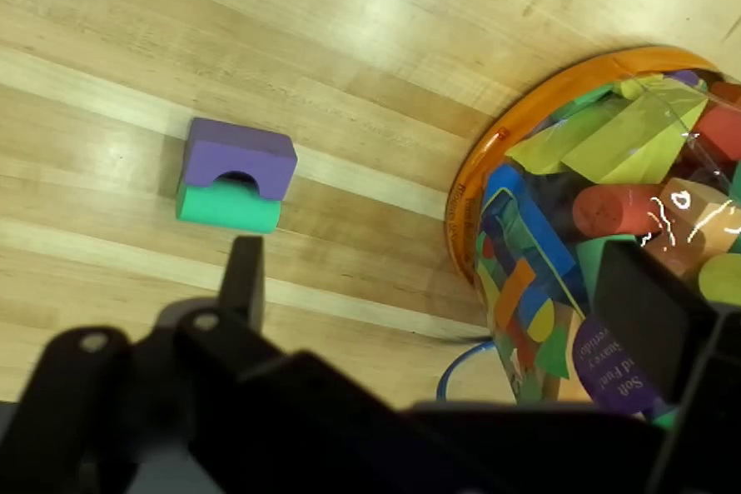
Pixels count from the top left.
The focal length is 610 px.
> What is the real-world size of the green block seen at (228, 209) at its longest?
1. 8 cm 2. 12 cm 3. 20 cm 4. 33 cm
1
> Work out how far the purple block seen at (241, 153) is from the camera's viewpoint.
1. 43 cm 2. 26 cm
1
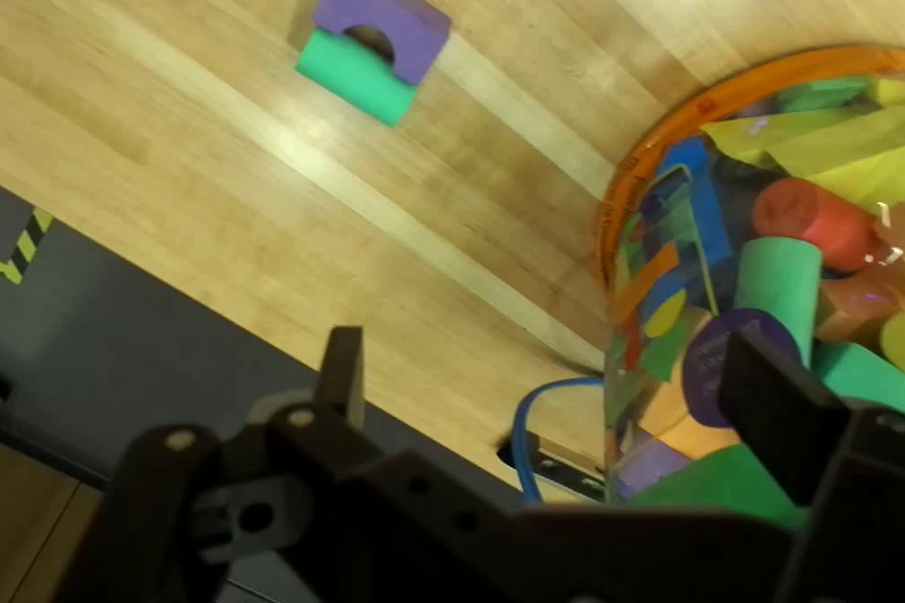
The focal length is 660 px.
> Work out how far the wooden table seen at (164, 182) is from the camera's viewpoint.
1. 51 cm 2. 80 cm
1
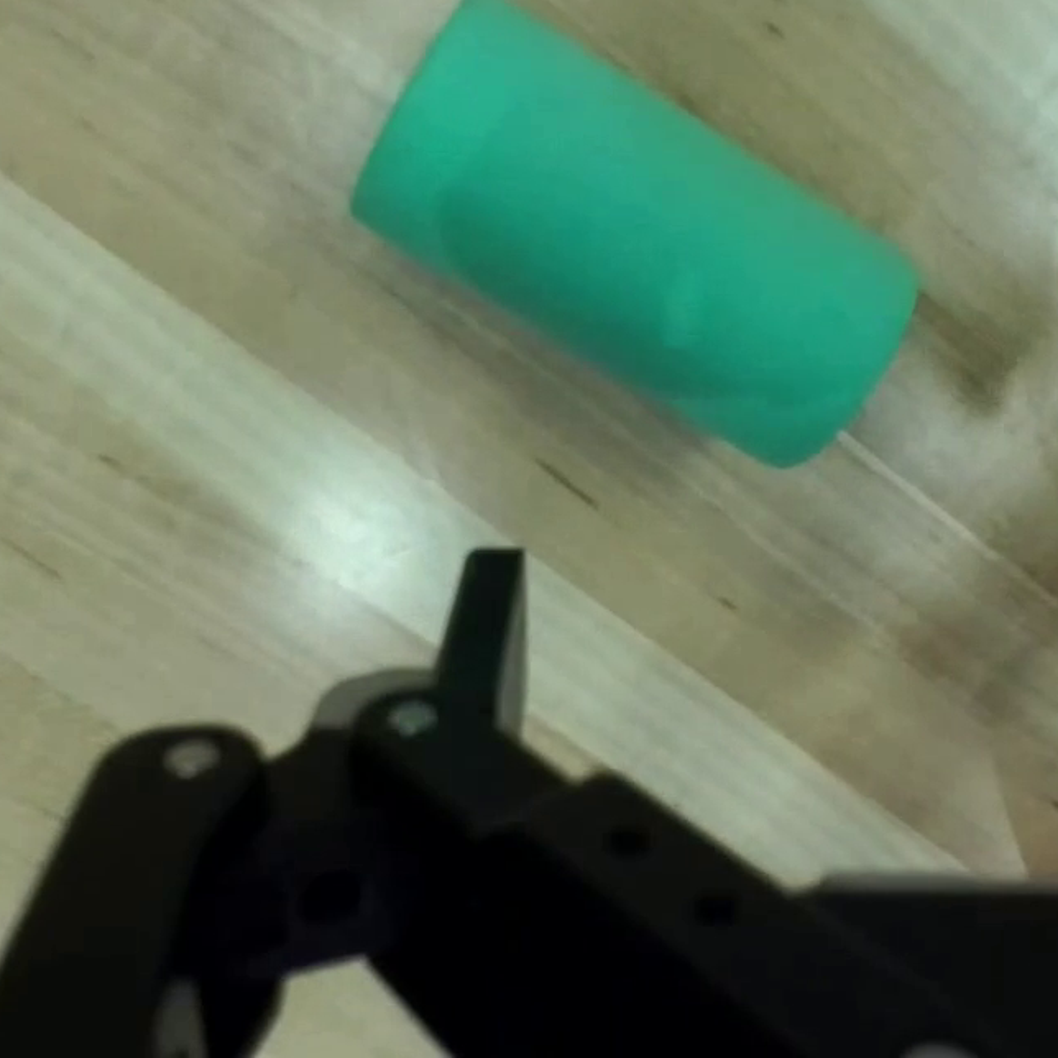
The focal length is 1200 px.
> Work out how far the green block is from the camera's viewpoint.
1. 5 cm 2. 28 cm 3. 9 cm 4. 16 cm
4
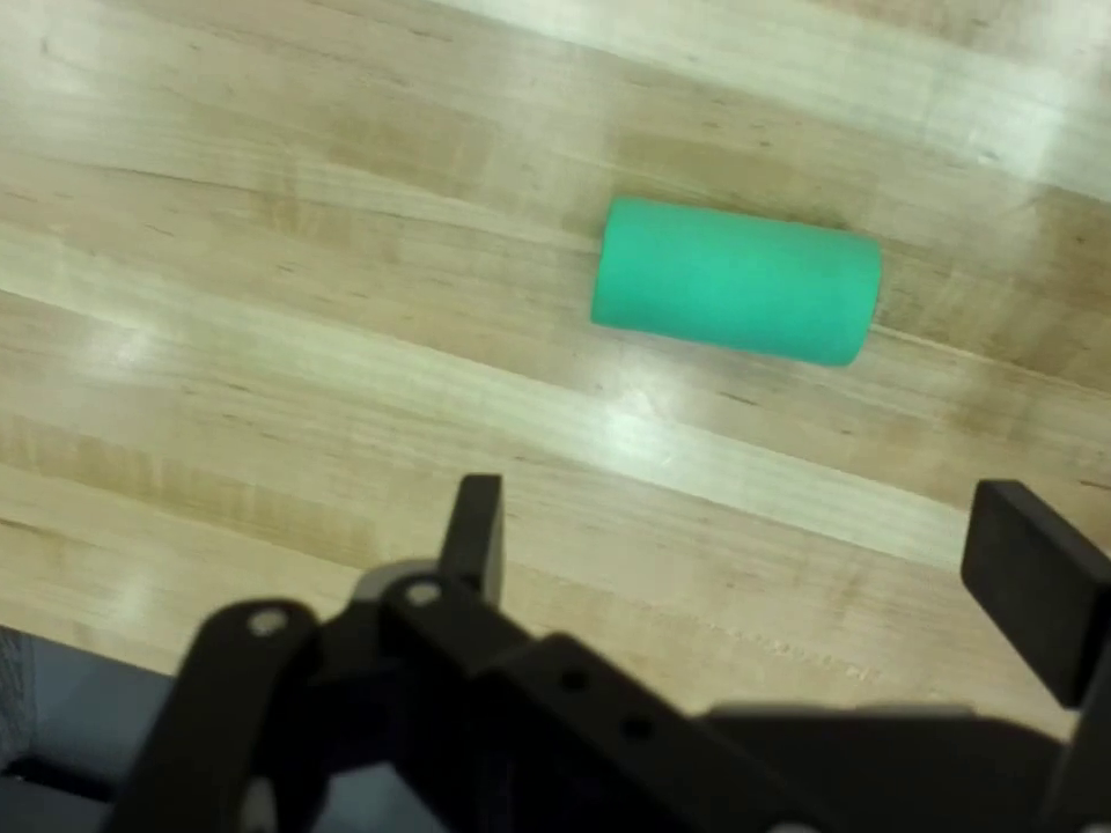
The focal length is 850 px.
> Work out how far the green cylindrical block is from the camera's viewpoint.
1. 11 cm 2. 101 cm 3. 48 cm 4. 22 cm
4
